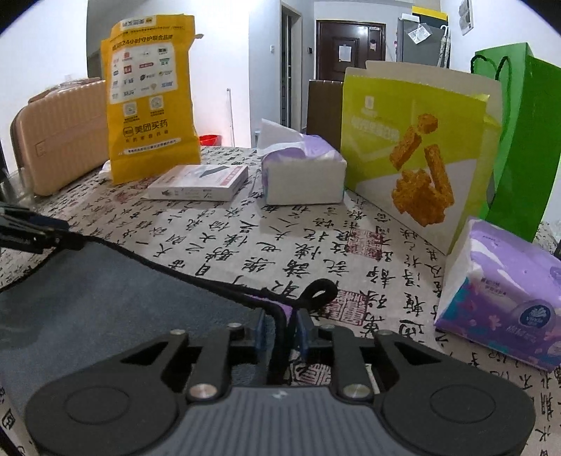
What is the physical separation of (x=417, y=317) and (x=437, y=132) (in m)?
0.178

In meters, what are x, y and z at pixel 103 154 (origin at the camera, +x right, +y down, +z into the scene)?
(-0.463, -0.254, 0.526)

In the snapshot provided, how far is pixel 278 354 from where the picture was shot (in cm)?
13.1

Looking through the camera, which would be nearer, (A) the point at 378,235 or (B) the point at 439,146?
(B) the point at 439,146

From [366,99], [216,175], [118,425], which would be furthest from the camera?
[216,175]

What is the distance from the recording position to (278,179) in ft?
1.000

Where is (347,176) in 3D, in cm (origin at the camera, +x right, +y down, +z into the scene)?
(9.5, -11.1, 36.5)

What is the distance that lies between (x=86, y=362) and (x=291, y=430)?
0.169 m

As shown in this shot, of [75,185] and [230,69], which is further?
[230,69]

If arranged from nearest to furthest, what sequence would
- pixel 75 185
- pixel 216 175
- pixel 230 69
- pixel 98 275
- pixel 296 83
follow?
pixel 98 275 → pixel 216 175 → pixel 75 185 → pixel 230 69 → pixel 296 83

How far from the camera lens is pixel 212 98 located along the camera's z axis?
8.104 ft

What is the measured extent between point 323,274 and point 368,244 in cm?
7.1

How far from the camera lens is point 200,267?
23.4 centimetres

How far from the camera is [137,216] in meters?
0.317

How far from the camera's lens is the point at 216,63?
7.191 feet

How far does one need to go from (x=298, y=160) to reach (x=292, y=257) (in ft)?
0.410

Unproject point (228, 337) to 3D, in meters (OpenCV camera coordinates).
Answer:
(-0.018, 0.029, 0.083)

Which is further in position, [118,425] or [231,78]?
[231,78]

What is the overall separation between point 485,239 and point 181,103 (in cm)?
46.9

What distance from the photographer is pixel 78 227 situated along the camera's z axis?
11.84 inches

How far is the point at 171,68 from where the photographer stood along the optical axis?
325 millimetres

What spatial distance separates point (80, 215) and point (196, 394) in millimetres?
431

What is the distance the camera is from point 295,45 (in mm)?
3047
